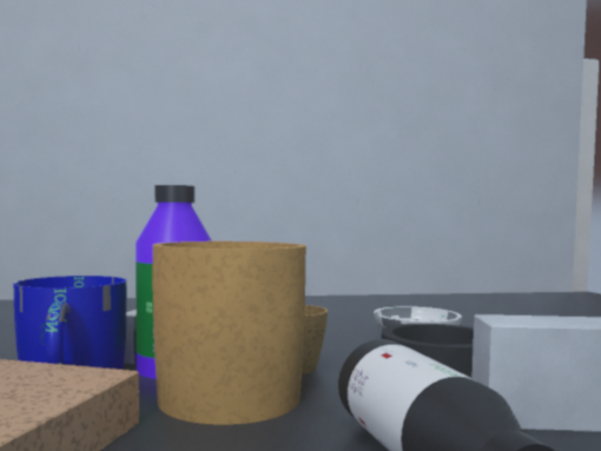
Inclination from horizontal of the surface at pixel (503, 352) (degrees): 90
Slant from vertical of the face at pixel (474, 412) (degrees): 59
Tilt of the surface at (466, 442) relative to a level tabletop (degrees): 60
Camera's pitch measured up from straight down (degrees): 89
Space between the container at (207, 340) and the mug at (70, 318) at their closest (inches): 1.5
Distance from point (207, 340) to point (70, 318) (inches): 4.4
